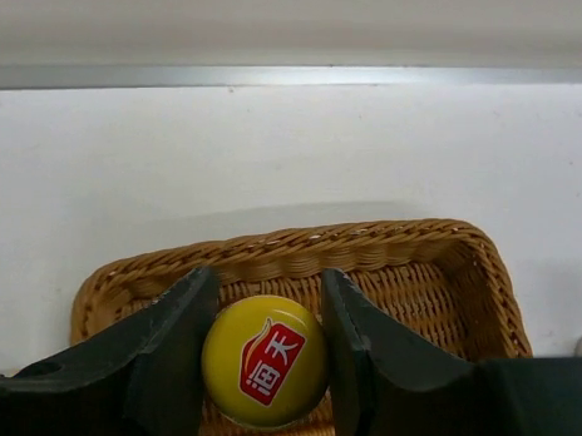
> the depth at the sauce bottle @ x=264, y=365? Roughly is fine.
4 inches.
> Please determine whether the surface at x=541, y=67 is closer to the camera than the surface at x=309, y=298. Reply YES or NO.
NO.
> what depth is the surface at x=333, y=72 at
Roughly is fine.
18 inches.
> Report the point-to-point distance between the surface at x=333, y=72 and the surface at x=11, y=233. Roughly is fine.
12 inches.
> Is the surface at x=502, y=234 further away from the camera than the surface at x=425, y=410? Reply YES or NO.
YES.
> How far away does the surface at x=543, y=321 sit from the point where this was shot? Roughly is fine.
16 inches.
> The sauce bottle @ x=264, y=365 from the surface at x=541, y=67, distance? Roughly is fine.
20 inches.
